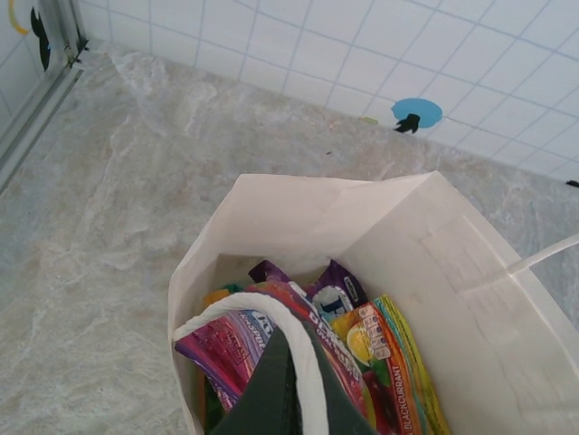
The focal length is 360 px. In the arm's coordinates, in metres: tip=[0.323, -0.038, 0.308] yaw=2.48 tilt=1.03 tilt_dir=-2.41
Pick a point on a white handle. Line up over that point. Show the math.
White handle: at (308, 375)
Where the gripper would land: (205, 402)
Gap right in the picture ≈ -0.005 m (measured parallel to the ground, though from here the point appears right of the landing spot)
Gap up in the picture ≈ -0.011 m (measured parallel to the ground, though from here the point appears above the landing spot)
Picture right, in the arm's axes = (cos(yaw), sin(yaw)) = (cos(2.48), sin(2.48)) = (-0.789, 0.614)
Picture up, in the arm's axes = (-sin(yaw), cos(yaw)) = (-0.614, -0.789)
Move = gap right × picture right + gap up × picture up = -0.005 × (-0.789, 0.614) + (-0.011) × (-0.614, -0.789) = (0.011, 0.006) m
Goal = tip + move = (0.323, -0.038) + (0.011, 0.006) = (0.334, -0.032) m
Distance to move = √(0.011² + 0.006²) = 0.013 m
Lined up already (within 0.02 m)? 0.013 < 0.02, so yes
